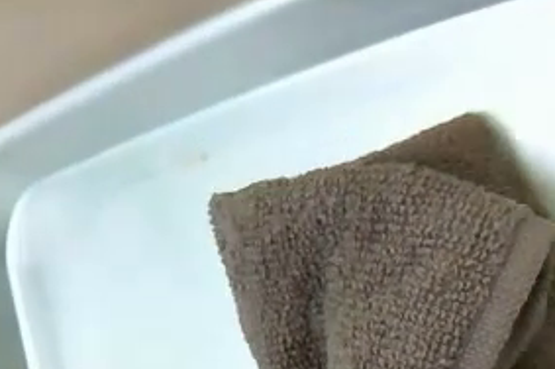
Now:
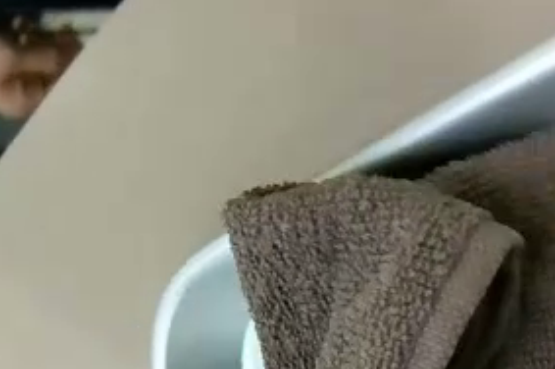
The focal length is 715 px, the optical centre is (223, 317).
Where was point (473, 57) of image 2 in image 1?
[213, 15]
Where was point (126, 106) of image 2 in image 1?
out of view
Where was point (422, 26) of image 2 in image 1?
out of view
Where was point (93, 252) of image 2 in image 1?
out of view
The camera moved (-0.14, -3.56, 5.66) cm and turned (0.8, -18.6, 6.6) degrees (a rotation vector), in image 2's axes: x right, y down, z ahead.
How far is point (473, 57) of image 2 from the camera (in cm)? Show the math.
Same point in image 1: (213, 15)
Lens distortion: too large to triangulate
Depth: about 14.1 cm
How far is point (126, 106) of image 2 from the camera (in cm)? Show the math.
Same point in image 1: out of view, so can't triangulate
Depth: about 24.4 cm
